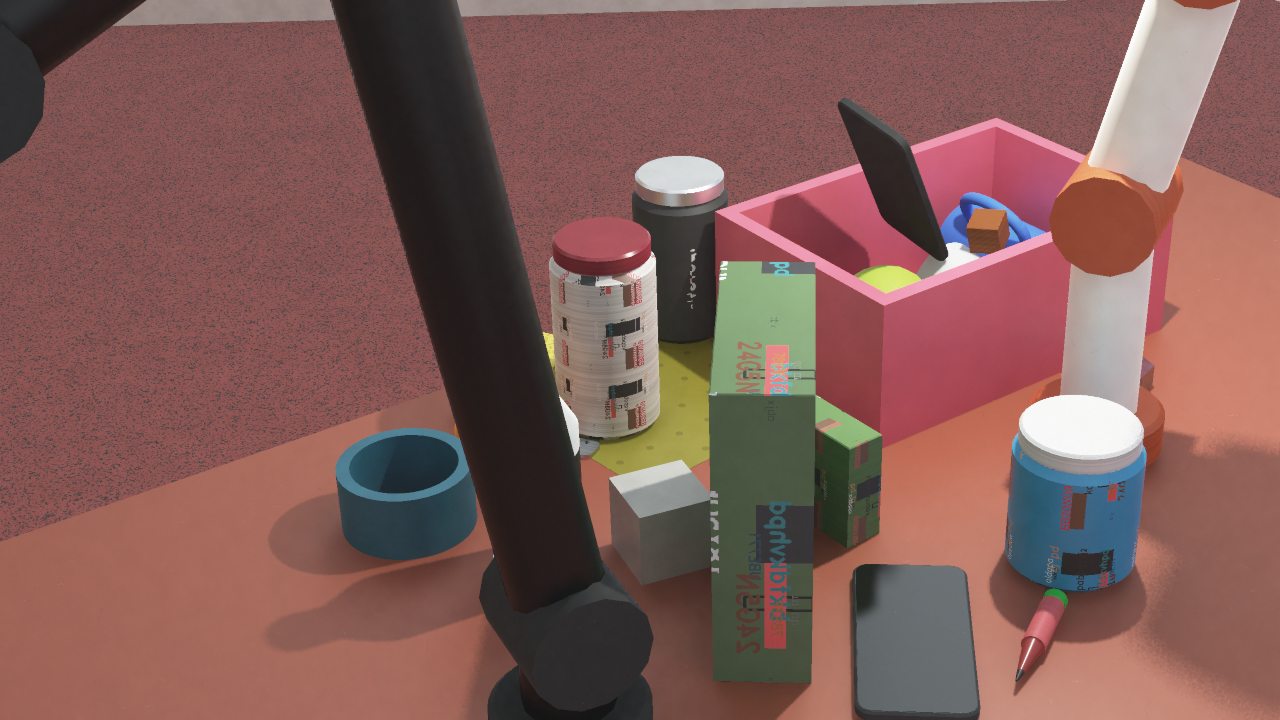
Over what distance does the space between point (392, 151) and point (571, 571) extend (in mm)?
273

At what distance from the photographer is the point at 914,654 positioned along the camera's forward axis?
1246mm

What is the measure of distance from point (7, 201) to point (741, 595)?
2578 millimetres

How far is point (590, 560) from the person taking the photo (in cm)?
111.0

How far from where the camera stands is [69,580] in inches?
53.47

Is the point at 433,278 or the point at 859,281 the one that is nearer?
the point at 433,278

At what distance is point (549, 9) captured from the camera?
4.220 metres

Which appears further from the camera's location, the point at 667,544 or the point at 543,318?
the point at 543,318

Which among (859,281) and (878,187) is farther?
(878,187)

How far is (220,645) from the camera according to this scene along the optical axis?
1.290 m

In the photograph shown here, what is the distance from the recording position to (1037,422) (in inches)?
50.97

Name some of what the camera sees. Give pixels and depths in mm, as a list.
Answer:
- marker (1041, 629): 1253 mm
- cube (987, 230): 1566 mm

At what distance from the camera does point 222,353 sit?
9.742ft

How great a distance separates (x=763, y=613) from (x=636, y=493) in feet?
0.512

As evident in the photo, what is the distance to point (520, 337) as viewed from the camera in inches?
40.14

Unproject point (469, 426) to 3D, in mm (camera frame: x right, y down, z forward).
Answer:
(-89, 35, 1047)

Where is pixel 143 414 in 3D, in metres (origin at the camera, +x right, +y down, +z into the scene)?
(-0.702, 0.077, 2.820)

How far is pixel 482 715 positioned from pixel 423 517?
0.180 m
